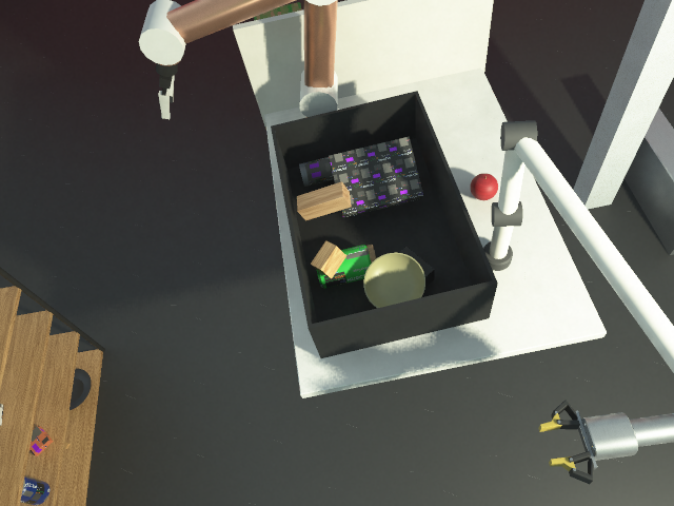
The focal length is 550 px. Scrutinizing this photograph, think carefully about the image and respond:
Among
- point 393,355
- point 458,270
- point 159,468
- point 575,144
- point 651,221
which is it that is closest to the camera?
point 393,355

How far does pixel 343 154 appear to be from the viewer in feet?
4.522

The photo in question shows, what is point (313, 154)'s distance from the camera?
61.05 inches

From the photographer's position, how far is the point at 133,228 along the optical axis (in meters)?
2.682

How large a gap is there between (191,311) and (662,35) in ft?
6.583

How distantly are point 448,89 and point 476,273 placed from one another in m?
0.697

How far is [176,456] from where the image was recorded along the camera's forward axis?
206.4 cm

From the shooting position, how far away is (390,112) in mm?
1475

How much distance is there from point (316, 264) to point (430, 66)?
0.799 metres

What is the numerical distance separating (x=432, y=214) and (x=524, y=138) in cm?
44.8

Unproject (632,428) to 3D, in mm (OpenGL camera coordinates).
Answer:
(445, -264, -822)

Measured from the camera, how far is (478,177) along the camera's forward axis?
1401mm

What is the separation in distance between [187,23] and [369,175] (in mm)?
559

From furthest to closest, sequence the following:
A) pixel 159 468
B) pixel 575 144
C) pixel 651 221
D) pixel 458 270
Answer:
1. pixel 575 144
2. pixel 651 221
3. pixel 159 468
4. pixel 458 270

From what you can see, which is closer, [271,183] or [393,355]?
[393,355]

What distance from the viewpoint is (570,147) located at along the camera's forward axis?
2597mm

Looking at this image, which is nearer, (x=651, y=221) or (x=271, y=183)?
(x=651, y=221)

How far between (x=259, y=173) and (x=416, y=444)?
151.1 centimetres

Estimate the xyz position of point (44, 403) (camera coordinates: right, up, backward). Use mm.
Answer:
(-1084, -557, -2024)

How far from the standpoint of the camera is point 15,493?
5.481 feet

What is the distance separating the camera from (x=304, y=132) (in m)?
1.474

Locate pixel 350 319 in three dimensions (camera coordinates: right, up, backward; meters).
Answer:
(0.027, -0.138, -1.123)

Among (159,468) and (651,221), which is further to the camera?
(651,221)
